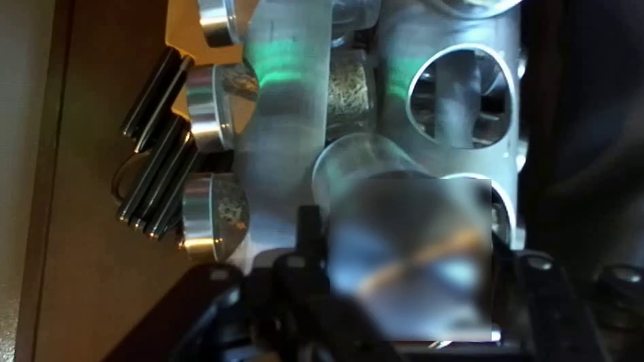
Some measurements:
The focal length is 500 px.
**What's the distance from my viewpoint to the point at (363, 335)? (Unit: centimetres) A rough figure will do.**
~9 centimetres

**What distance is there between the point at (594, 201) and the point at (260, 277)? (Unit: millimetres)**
~256 millimetres

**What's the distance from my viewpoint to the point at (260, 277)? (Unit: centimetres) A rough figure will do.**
~13 centimetres

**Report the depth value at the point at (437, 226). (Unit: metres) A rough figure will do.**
~0.14 metres

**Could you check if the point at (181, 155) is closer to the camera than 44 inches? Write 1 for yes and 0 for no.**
1

